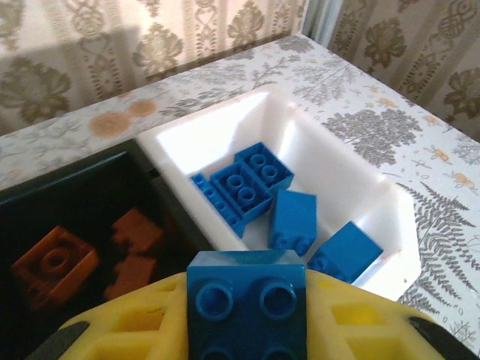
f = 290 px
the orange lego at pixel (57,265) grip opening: 4.8 cm
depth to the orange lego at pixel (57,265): 17.7 cm
